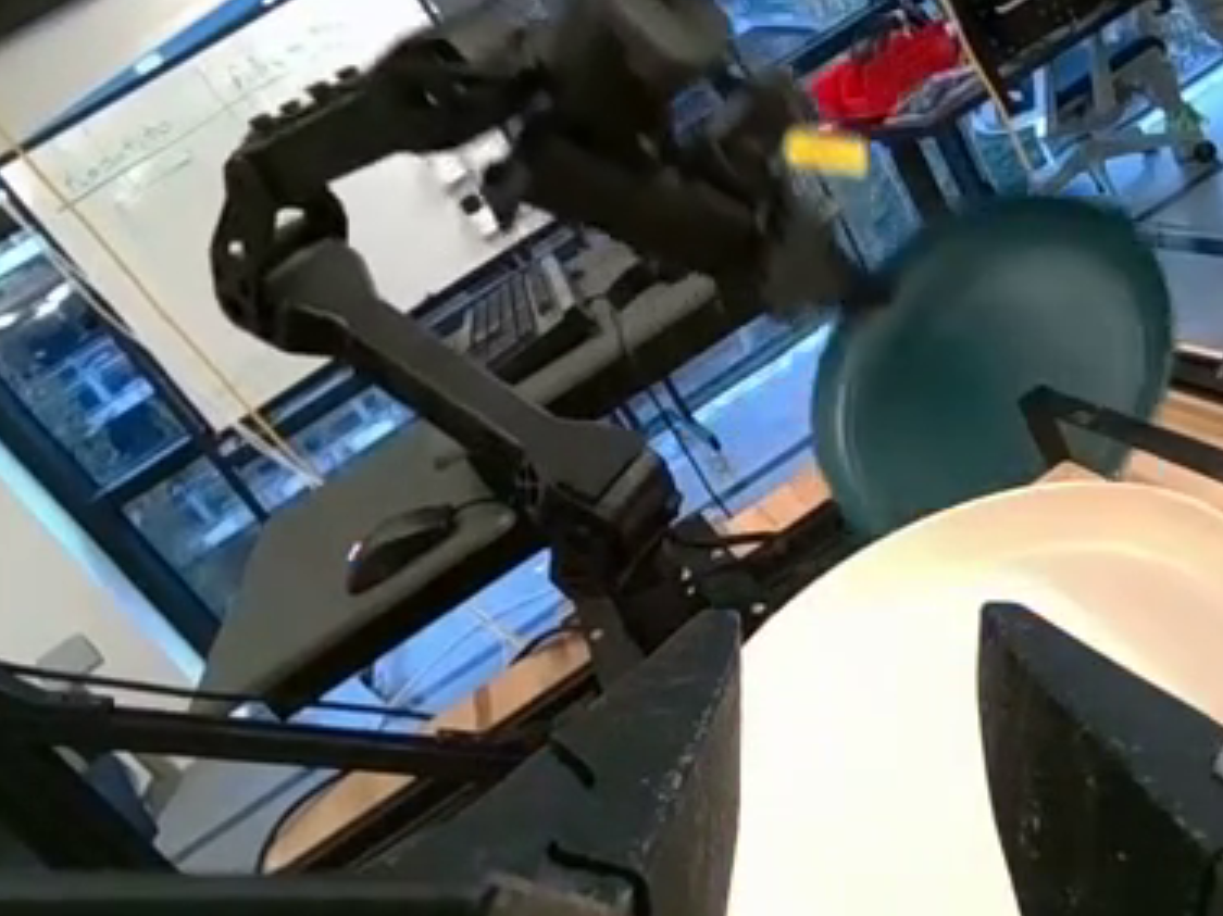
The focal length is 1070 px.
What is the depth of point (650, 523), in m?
0.667
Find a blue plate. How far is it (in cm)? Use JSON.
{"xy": [1025, 308], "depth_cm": 49.9}
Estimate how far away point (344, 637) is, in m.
0.976
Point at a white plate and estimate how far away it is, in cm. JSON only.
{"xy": [875, 904], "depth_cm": 26.3}
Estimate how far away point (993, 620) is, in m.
0.099
